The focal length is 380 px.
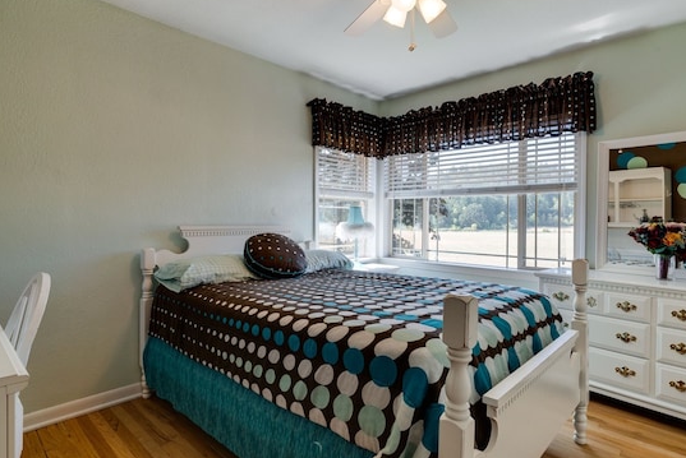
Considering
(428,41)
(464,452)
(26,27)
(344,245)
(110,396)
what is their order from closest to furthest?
(464,452), (26,27), (110,396), (428,41), (344,245)

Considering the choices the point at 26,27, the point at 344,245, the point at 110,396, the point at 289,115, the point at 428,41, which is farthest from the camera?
the point at 344,245

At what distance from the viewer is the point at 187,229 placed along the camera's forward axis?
2.59 metres

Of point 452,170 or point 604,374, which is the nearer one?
point 604,374

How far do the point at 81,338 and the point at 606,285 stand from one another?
324cm

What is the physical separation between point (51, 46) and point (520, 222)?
3552mm

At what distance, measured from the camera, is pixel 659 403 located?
91.4 inches

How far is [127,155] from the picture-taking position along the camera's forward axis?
7.68ft

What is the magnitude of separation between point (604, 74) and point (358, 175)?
7.11 feet

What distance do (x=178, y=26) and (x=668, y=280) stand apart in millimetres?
3582

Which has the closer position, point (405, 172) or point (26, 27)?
point (26, 27)

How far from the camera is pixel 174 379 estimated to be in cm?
214

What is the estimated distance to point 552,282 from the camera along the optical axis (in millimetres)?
2801

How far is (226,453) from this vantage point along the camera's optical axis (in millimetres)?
1869

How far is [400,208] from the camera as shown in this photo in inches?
163

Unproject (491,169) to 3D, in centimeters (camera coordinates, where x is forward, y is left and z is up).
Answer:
(347, -131, 53)

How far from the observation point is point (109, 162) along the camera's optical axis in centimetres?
227

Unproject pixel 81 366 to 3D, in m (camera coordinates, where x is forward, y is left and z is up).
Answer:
(2.21, 1.55, -0.81)

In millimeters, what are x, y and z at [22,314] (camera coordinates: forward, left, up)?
(1358, 1181, -314)

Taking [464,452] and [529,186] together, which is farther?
[529,186]

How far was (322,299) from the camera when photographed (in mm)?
1875

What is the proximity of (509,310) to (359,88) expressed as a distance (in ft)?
9.09

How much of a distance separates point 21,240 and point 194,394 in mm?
1248
